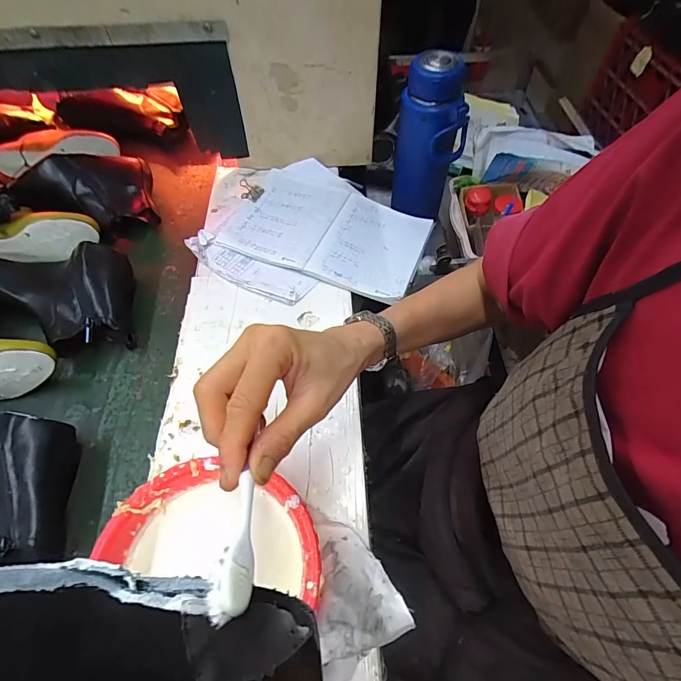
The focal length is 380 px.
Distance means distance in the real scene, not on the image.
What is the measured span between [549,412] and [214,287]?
1.570 ft

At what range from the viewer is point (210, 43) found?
1.805ft

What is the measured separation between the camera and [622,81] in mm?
1602

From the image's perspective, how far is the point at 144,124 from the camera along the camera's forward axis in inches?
31.88

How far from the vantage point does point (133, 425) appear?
49.5 centimetres

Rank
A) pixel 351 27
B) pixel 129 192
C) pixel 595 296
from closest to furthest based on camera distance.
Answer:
pixel 595 296, pixel 351 27, pixel 129 192

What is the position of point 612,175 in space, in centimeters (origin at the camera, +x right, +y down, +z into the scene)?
(16.5, -10.0, 23.2)

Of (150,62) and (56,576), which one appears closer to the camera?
(56,576)

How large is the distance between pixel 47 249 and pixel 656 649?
0.812m

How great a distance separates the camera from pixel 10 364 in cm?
47.7

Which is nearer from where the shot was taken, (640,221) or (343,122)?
(640,221)

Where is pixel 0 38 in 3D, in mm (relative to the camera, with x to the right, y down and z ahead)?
(-481, -427, 541)

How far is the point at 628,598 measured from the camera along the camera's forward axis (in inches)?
7.21

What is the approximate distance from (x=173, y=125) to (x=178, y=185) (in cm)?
16.7

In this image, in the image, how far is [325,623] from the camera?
1.018 feet

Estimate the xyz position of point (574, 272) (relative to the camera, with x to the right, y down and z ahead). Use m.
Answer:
(0.161, -0.047, 0.264)

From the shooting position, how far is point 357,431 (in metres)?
0.461

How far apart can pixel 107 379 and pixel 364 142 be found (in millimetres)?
569

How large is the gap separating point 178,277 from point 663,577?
645 millimetres

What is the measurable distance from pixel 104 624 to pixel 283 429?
12.0cm

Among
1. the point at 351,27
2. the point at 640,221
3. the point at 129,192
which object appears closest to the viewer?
the point at 640,221

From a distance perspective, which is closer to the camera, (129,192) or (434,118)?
(434,118)

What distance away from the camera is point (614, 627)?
19.8 cm
